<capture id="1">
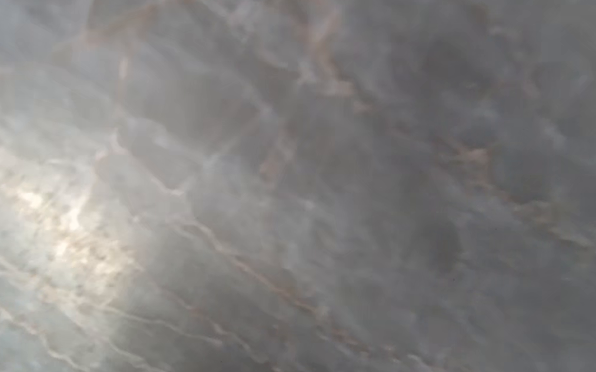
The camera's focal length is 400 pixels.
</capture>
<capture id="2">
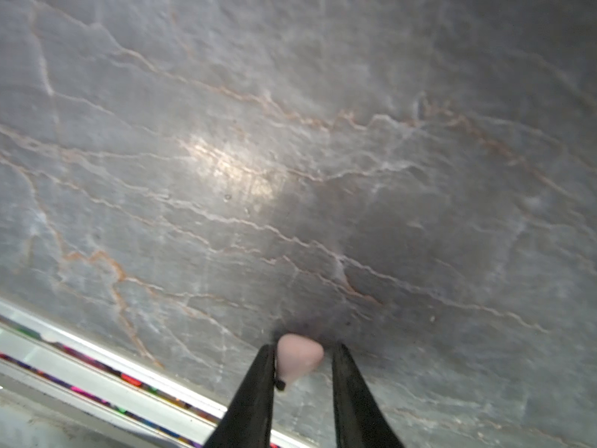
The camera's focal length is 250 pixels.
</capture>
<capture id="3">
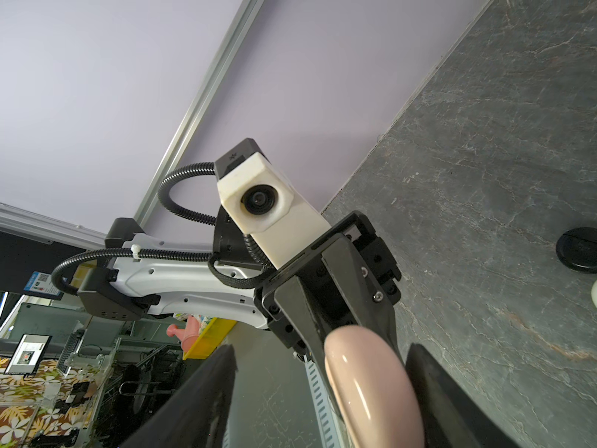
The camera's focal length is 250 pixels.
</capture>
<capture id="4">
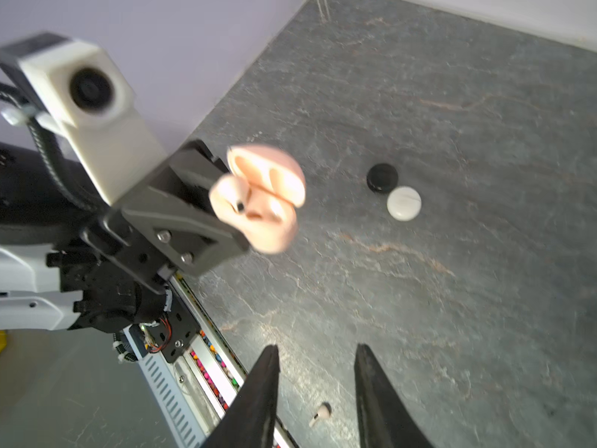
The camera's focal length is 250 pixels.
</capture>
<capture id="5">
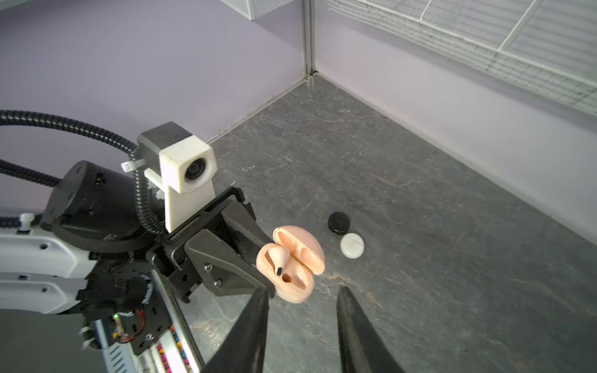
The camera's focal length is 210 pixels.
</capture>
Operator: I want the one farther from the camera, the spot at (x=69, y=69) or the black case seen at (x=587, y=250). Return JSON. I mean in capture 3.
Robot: {"answer": "spot at (x=69, y=69)"}
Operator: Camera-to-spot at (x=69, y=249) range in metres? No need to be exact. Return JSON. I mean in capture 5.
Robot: {"answer_m": 0.21}
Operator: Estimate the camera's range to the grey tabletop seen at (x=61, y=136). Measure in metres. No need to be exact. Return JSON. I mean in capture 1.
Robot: {"answer_m": 0.09}
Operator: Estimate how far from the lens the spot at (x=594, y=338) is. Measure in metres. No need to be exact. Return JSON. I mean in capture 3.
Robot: {"answer_m": 0.24}
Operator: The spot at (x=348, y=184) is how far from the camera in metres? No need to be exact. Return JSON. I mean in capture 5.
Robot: {"answer_m": 0.54}
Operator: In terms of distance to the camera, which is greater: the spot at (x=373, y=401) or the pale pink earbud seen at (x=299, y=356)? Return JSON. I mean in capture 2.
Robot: {"answer": "pale pink earbud seen at (x=299, y=356)"}
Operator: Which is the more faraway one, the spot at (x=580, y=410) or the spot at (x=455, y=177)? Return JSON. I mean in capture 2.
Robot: {"answer": "spot at (x=580, y=410)"}
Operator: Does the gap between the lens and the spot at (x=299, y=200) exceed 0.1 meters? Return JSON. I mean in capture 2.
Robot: {"answer": false}
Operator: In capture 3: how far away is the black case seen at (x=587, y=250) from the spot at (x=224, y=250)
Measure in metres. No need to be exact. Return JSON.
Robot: {"answer_m": 0.39}
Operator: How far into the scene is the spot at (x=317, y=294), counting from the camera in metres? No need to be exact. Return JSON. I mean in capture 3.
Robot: {"answer_m": 0.18}
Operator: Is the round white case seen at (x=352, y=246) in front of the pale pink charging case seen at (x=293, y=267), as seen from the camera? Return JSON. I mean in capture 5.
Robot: {"answer": false}
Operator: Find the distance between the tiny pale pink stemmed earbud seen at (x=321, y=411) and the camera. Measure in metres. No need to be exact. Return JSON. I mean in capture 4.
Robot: {"answer_m": 0.34}
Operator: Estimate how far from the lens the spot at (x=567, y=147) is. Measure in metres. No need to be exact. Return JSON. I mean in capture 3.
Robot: {"answer_m": 0.31}
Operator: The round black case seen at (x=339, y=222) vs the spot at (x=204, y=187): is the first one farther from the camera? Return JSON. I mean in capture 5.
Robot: {"answer": true}
